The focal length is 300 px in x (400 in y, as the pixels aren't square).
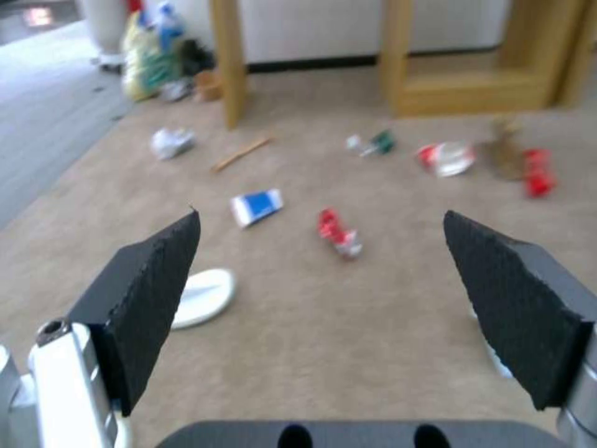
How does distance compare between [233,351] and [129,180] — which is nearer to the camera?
[233,351]

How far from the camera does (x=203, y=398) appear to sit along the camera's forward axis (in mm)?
493

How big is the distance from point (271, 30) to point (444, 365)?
1554mm

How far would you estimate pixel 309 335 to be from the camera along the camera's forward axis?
55.9 centimetres

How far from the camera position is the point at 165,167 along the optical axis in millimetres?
1037

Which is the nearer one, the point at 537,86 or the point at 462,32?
the point at 537,86

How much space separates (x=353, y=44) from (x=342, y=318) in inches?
55.48

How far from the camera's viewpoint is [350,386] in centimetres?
49.0

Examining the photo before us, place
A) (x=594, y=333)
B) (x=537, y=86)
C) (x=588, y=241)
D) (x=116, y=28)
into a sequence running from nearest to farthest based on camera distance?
(x=594, y=333) → (x=588, y=241) → (x=537, y=86) → (x=116, y=28)

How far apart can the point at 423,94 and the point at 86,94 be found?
1.793m

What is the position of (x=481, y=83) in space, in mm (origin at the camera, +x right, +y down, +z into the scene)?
(694, -396, 1130)

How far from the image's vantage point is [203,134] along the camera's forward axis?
1203mm

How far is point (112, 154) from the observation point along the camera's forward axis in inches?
44.69

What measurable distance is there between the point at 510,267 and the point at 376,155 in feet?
3.089

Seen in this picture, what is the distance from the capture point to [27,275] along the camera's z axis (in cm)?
71.1

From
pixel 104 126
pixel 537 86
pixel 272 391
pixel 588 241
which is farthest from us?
pixel 104 126

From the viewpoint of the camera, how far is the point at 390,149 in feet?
3.319

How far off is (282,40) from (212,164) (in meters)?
0.903

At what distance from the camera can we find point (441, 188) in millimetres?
843

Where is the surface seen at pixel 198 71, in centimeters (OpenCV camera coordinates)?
(-52.9, -59.2, 156.8)

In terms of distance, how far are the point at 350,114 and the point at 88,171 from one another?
3.275ft

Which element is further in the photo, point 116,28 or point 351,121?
point 116,28

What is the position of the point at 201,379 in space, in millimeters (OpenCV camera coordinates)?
(-170, 204, 514)
